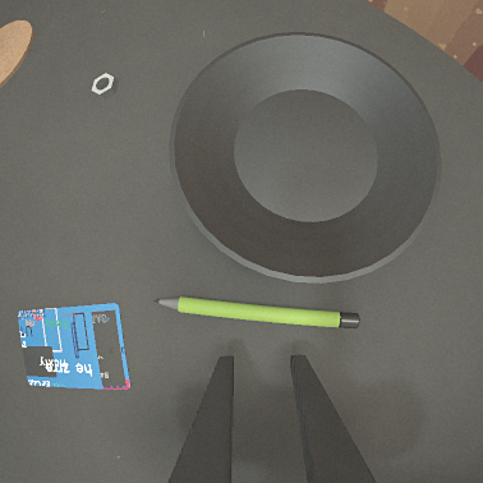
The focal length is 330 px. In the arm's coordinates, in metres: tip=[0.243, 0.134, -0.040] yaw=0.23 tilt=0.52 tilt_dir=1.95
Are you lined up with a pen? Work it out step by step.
Pen: pixel (262, 312)
Where the gripper would land: (263, 351)
Error right in the picture ~ 0.000 m
Error up in the picture ~ 0.023 m
Picture right, in the arm's axes = (cos(yaw), sin(yaw)) = (cos(0.23), sin(0.23)) = (0.974, 0.228)
Picture up, in the arm's axes = (-sin(yaw), cos(yaw)) = (-0.228, 0.974)
Move = error right * picture right + error up * picture up = 0.000 * (0.974, 0.228) + 0.023 * (-0.228, 0.974) = (-0.005, 0.022) m
Target = tip + move = (0.243, 0.134) + (-0.005, 0.022) = (0.238, 0.156) m
Distance to move = sqrt((-0.005)**2 + 0.022**2) = 0.023 m
Lined up (within 0.02 m)? 0.023 >= 0.02, so no
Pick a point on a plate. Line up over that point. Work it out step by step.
Plate: pixel (306, 157)
Where the gripper would land: (263, 351)
Error right in the picture ~ 0.026 m
Error up in the picture ~ 0.109 m
Picture right, in the arm's axes = (cos(yaw), sin(yaw)) = (cos(0.23), sin(0.23)) = (0.974, 0.228)
Picture up, in the arm's axes = (-sin(yaw), cos(yaw)) = (-0.228, 0.974)
Move = error right * picture right + error up * picture up = 0.026 * (0.974, 0.228) + 0.109 * (-0.228, 0.974) = (0.000, 0.112) m
Target = tip + move = (0.243, 0.134) + (0.000, 0.112) = (0.243, 0.246) m
Distance to move = sqrt(0.000**2 + 0.112**2) = 0.112 m
Lined up before the move (within 0.02 m)? 0.112 >= 0.02, so no
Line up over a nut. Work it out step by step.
Nut: pixel (102, 83)
Where the gripper would land: (263, 351)
Error right in the picture ~ -0.110 m
Error up in the picture ~ 0.178 m
Picture right, in the arm's axes = (cos(yaw), sin(yaw)) = (cos(0.23), sin(0.23)) = (0.974, 0.228)
Picture up, in the arm's axes = (-sin(yaw), cos(yaw)) = (-0.228, 0.974)
Move = error right * picture right + error up * picture up = -0.110 * (0.974, 0.228) + 0.178 * (-0.228, 0.974) = (-0.148, 0.148) m
Target = tip + move = (0.243, 0.134) + (-0.148, 0.148) = (0.095, 0.282) m
Distance to move = sqrt((-0.148)**2 + 0.148**2) = 0.209 m
Lined up before the move (within 0.02 m)? 0.209 >= 0.02, so no
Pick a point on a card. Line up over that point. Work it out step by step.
Card: pixel (74, 346)
Where the gripper would land: (263, 351)
Error right in the picture ~ -0.119 m
Error up in the picture ~ -0.004 m
Picture right, in the arm's axes = (cos(yaw), sin(yaw)) = (cos(0.23), sin(0.23)) = (0.974, 0.228)
Picture up, in the arm's axes = (-sin(yaw), cos(yaw)) = (-0.228, 0.974)
Move = error right * picture right + error up * picture up = -0.119 * (0.974, 0.228) + (-0.004) * (-0.228, 0.974) = (-0.115, -0.031) m
Target = tip + move = (0.243, 0.134) + (-0.115, -0.031) = (0.128, 0.103) m
Distance to move = sqrt((-0.115)**2 + (-0.031)**2) = 0.119 m
Lined up before the move (within 0.02 m)? 0.119 >= 0.02, so no
